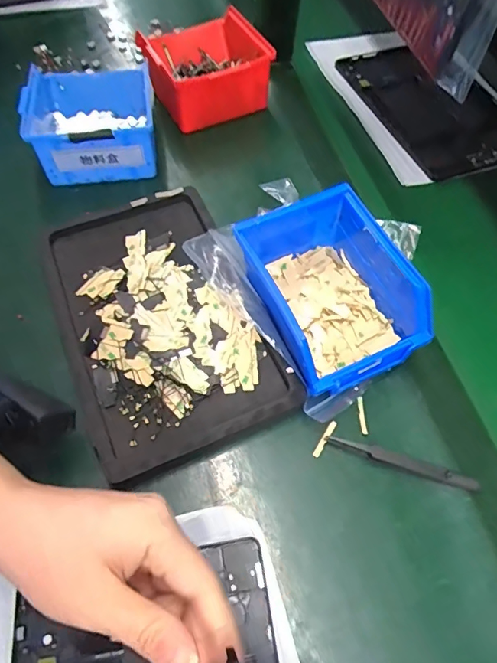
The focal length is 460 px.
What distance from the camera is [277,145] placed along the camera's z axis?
1.850 ft

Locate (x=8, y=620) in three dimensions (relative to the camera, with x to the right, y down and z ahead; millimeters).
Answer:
(-151, 182, 289)

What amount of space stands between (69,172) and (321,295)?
0.321 metres

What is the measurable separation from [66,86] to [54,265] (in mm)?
308

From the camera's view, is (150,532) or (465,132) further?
(465,132)

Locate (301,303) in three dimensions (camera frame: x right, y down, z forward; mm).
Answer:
(45, -24, 392)

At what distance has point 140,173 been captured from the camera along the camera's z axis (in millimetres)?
530

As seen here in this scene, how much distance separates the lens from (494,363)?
1.327ft

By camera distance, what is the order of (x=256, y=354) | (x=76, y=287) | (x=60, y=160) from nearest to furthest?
1. (x=256, y=354)
2. (x=76, y=287)
3. (x=60, y=160)

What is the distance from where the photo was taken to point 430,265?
0.434 meters

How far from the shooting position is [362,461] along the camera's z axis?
342 millimetres

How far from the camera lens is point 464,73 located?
0.311 meters

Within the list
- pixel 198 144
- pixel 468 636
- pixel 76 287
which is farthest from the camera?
pixel 198 144

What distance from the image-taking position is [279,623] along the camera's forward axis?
0.954 ft

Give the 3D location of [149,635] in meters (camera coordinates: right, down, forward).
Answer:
(-0.042, 0.129, 0.194)

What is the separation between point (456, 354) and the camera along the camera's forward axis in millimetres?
390

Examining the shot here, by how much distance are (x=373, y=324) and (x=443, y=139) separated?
1.214 feet

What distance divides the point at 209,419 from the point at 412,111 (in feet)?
1.676

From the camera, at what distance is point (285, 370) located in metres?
0.358

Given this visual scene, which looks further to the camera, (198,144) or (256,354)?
(198,144)

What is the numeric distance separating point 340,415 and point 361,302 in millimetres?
99

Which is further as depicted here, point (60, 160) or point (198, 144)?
point (198, 144)

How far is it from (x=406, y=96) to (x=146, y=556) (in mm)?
644
